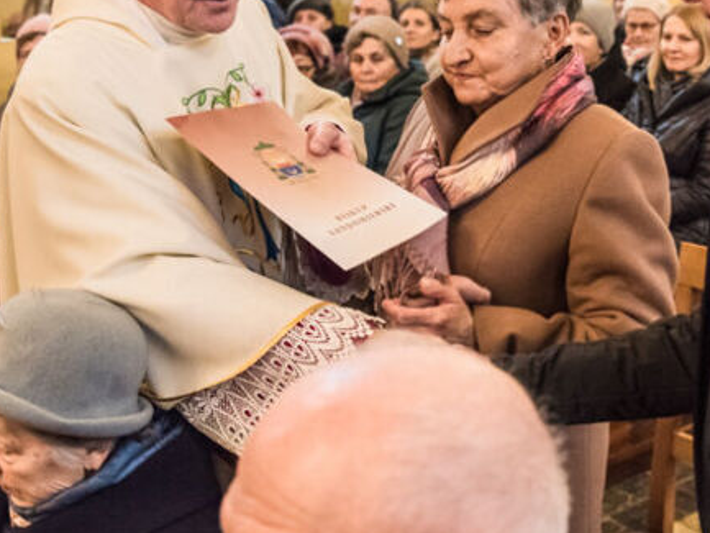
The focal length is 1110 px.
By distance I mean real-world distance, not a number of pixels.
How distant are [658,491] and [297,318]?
3.22 feet

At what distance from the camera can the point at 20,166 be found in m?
1.87

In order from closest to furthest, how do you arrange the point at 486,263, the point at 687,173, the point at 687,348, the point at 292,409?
the point at 292,409
the point at 687,348
the point at 486,263
the point at 687,173

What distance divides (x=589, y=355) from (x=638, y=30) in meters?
3.48

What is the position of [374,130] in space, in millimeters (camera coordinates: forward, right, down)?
(4160, 77, -511)

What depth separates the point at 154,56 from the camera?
78.1 inches

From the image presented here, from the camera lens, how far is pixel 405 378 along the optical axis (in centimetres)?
92

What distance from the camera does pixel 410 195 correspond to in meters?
1.76

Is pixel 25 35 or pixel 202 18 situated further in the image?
pixel 25 35

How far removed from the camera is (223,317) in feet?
5.65

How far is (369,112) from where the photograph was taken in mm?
4256

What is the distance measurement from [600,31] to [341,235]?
296cm

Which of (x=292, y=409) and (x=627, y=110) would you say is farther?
(x=627, y=110)

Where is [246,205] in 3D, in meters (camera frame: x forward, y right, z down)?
(2.07, -0.19, -0.11)

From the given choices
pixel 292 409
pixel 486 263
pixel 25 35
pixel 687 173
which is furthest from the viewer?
pixel 25 35

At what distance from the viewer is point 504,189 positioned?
1.87 m

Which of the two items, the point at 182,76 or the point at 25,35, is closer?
the point at 182,76

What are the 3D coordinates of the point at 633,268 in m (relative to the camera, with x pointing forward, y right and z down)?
(1.79, 0.46, 0.00)

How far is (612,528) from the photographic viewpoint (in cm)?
329

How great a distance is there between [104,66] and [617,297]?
927 mm

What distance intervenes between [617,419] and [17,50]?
423 cm

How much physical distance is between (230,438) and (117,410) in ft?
0.57

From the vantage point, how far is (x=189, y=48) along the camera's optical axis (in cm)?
207
